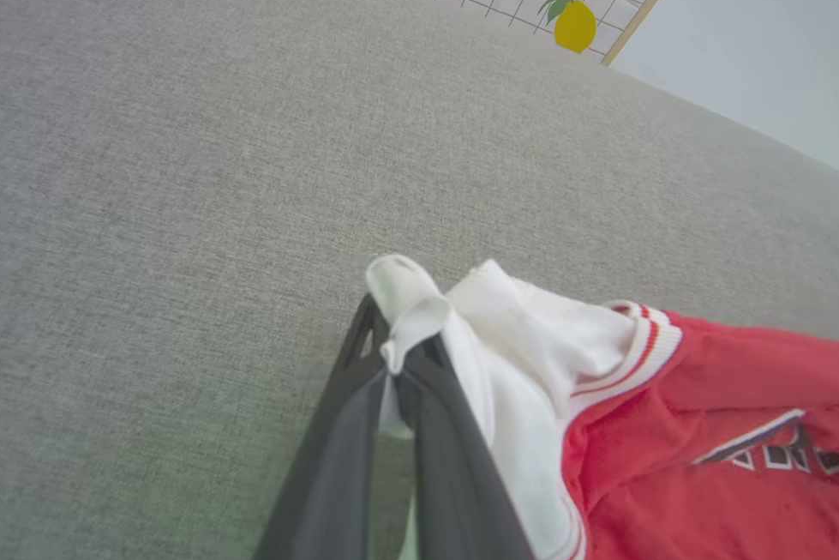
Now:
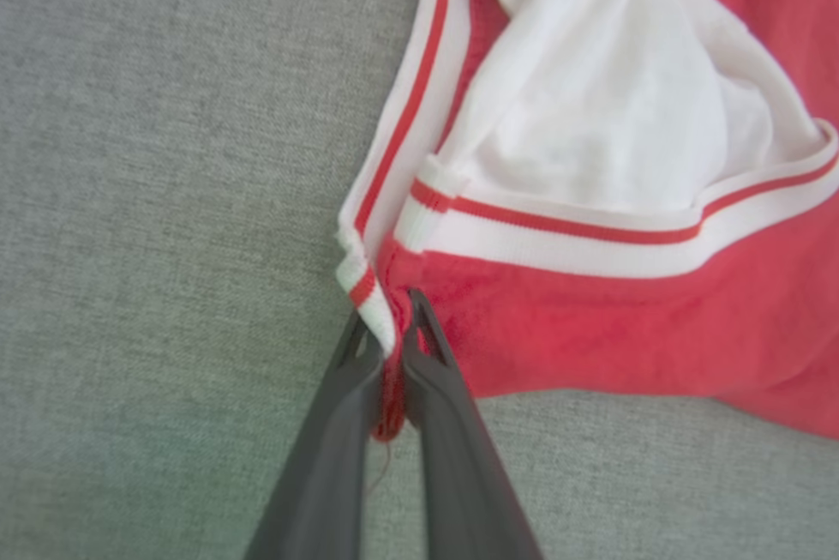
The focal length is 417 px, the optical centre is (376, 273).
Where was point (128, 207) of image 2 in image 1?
[33, 267]
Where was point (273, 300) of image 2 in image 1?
[133, 340]
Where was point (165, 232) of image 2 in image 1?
[57, 286]
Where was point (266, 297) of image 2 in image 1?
[127, 337]
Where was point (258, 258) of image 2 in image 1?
[127, 308]
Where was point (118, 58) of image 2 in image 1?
[57, 174]
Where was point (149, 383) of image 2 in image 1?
[7, 402]
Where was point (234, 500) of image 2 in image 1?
[56, 519]
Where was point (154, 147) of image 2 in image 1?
[66, 228]
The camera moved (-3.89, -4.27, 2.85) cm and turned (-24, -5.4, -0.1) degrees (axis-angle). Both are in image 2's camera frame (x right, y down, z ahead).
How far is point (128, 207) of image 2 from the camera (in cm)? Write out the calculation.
Same point in image 1: (33, 267)
Lens distortion: too large to triangulate
Estimated depth ≈ 10.4 cm
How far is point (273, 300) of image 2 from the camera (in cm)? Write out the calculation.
Same point in image 1: (133, 340)
Lens distortion: small
Without the rotation = (133, 340) rotated by (24, 5.4, 0.1) degrees = (179, 163)
Disparity in y = 163 − 300 = -137 px
Pixels from centre = 163 − 273 = -110 px
Depth = (focal length × move down − pixels from centre × move ahead) ÷ disparity = (417 × (-4.27) − (-110) × 2.85) ÷ (-137) = (-1780.59 − (-313.5)) ÷ (-137) = -1467.09 ÷ (-137) = 10.7 cm
